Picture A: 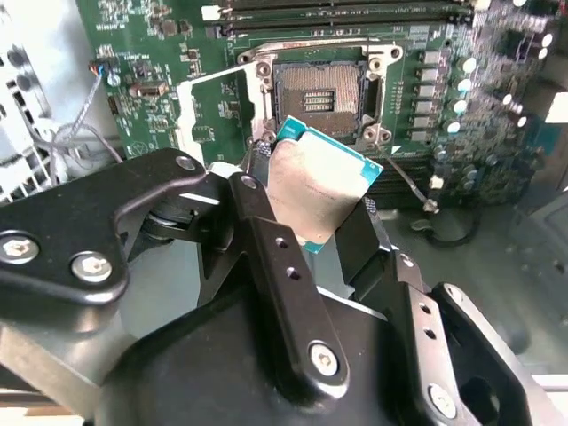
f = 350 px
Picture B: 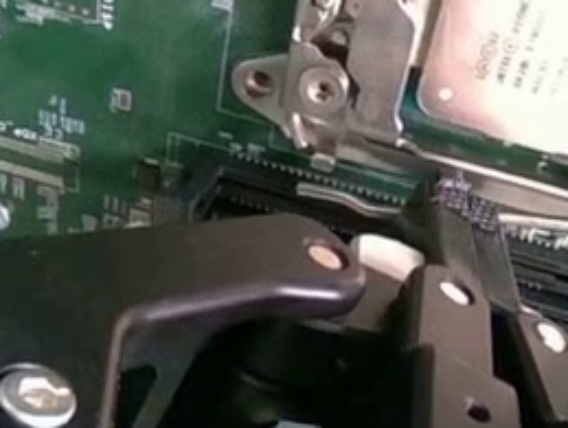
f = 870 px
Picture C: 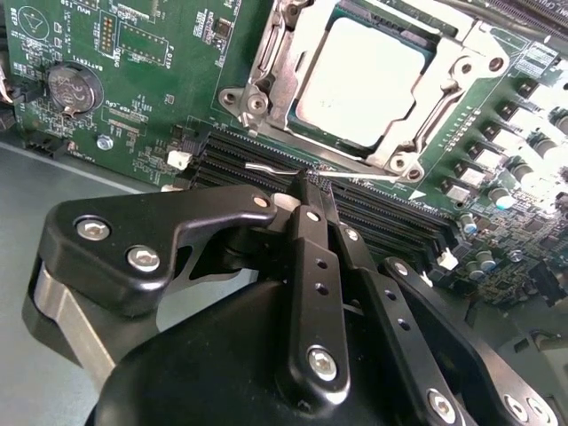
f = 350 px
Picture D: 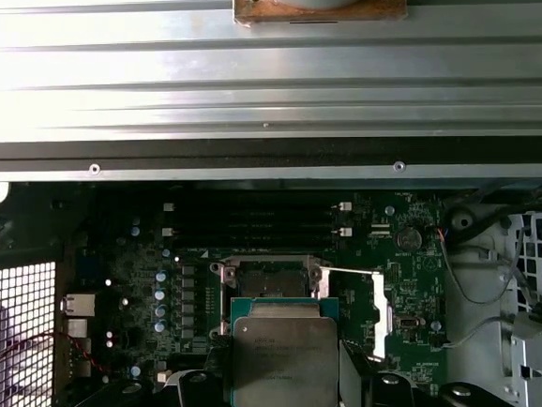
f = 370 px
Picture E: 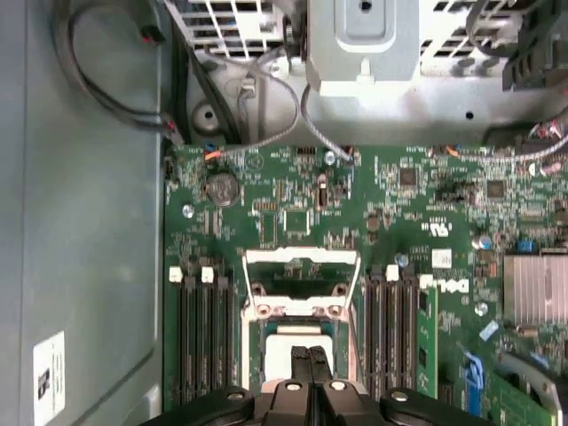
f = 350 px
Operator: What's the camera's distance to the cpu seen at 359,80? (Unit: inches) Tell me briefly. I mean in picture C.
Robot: 5.4 inches, roughly.
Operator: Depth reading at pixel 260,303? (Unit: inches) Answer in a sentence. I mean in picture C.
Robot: The camera is 3.3 inches from pixel 260,303.
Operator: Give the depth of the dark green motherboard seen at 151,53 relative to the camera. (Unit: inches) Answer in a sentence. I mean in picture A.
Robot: I'd say 8.7 inches.
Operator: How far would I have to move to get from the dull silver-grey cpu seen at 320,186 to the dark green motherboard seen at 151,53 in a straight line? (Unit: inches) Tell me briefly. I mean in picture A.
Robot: Approximately 6.0 inches.
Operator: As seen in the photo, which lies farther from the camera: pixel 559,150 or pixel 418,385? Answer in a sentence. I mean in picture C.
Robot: Pixel 559,150 lies farther out.
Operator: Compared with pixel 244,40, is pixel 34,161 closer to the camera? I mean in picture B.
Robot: no
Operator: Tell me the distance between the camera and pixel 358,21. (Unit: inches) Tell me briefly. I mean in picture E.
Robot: Estimated at 6.0 inches.
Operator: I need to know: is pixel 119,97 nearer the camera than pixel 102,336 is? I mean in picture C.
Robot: no
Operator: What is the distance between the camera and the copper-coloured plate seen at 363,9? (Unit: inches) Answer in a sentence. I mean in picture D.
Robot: The copper-coloured plate seen at 363,9 sits about 13.4 inches away.
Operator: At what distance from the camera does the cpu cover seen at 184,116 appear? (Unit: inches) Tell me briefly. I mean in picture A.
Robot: Depth: 7.4 inches.
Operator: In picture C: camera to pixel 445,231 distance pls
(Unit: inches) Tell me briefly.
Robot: Approximately 7.3 inches.
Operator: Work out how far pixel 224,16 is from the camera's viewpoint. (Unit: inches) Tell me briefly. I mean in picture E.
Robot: 7.6 inches.
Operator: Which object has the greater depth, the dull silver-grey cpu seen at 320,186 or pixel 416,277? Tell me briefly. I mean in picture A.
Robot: The dull silver-grey cpu seen at 320,186, I'd say.
